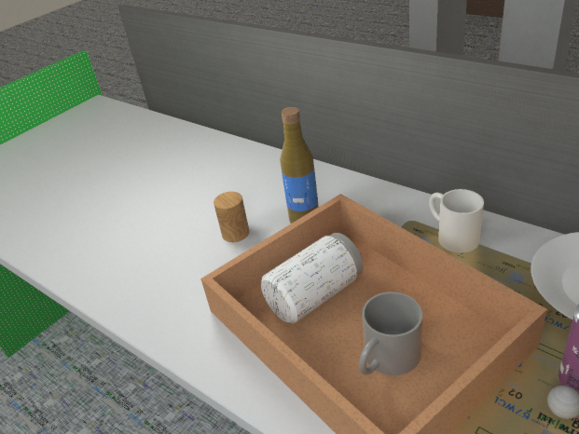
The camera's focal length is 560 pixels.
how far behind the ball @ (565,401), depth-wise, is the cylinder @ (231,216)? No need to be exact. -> About 34 cm.
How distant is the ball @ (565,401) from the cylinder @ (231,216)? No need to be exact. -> About 60 cm.
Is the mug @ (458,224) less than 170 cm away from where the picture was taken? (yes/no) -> Yes.
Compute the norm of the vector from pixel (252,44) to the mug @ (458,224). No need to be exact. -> About 76 cm.
